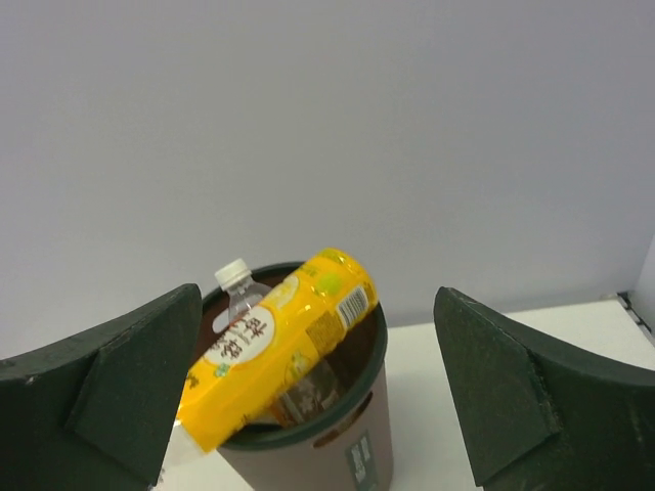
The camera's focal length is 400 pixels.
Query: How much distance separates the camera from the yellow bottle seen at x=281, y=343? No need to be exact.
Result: 11 inches
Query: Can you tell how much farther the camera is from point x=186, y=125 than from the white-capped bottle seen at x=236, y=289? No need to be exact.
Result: 4 inches
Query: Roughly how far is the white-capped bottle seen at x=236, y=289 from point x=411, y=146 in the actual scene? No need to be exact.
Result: 11 inches
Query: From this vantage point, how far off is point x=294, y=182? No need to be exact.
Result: 20 inches
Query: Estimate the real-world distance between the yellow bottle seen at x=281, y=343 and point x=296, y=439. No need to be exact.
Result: 3 inches
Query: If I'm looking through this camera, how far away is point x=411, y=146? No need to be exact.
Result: 19 inches
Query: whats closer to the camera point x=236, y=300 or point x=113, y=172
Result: Point x=236, y=300
